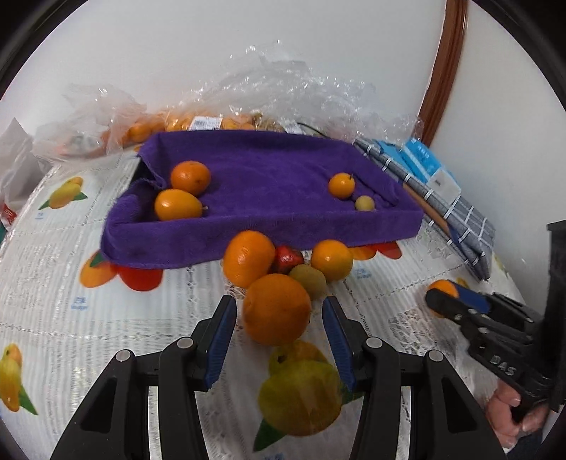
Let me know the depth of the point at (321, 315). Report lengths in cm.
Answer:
approximately 15.4 centimetres
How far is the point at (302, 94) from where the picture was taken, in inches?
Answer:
approximately 15.0 inches
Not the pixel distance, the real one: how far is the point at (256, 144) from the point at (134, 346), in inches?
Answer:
approximately 11.9 inches
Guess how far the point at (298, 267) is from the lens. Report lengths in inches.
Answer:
approximately 6.0 inches
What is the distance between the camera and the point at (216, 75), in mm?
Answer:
approximately 331 millimetres
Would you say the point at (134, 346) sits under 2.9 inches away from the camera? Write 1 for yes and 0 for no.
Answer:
0
